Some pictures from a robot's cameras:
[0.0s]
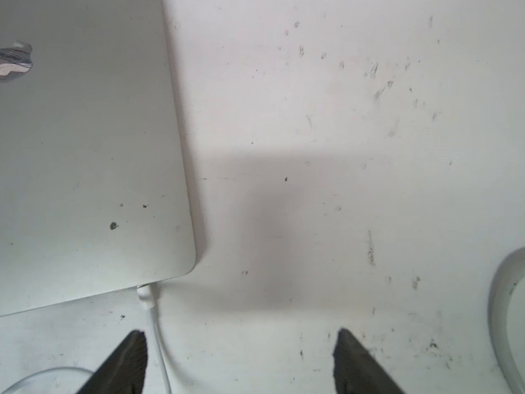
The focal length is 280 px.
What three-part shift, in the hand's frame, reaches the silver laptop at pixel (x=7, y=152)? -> Left: 0.145 meters, then up: 0.025 meters, then forward: 0.103 meters.
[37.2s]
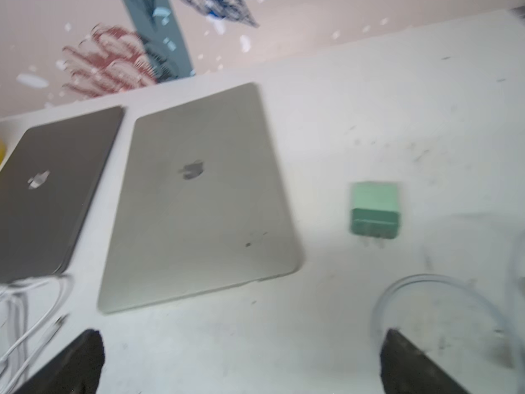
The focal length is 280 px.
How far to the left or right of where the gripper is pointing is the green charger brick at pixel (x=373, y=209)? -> Right: 0.128 meters.
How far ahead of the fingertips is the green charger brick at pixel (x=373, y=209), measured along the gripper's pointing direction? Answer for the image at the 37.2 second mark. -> 0.167 meters.
